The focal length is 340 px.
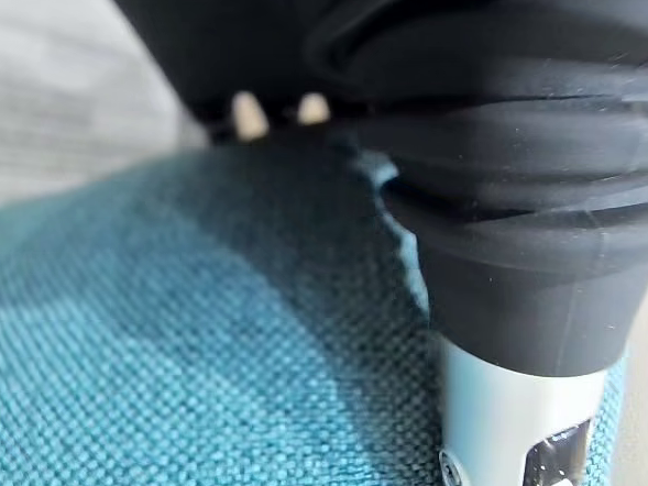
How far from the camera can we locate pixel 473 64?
0.201ft

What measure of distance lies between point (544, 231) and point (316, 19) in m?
0.06

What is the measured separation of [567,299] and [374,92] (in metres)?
0.06

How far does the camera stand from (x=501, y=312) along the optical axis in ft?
0.23

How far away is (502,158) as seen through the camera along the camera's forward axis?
0.208 feet

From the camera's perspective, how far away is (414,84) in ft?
0.23

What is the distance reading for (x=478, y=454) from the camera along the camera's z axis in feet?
0.28

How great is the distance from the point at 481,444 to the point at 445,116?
7.8 cm

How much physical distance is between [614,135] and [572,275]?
0.03m

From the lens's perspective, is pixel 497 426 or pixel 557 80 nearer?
pixel 557 80

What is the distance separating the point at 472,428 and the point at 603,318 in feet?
0.13

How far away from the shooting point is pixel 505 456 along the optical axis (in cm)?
8.1

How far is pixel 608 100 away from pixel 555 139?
0.036 feet

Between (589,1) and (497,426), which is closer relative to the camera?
(589,1)

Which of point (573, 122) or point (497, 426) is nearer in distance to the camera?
point (573, 122)

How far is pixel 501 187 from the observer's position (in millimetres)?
66

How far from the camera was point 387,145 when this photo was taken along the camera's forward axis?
0.08 metres

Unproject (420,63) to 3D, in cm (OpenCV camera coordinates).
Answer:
(1.8, -3.4, 6.7)

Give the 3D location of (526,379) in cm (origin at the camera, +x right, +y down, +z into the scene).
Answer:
(4.4, 3.0, 7.3)

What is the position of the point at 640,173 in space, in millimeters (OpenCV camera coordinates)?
(58, -13, 62)

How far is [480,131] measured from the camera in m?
0.06
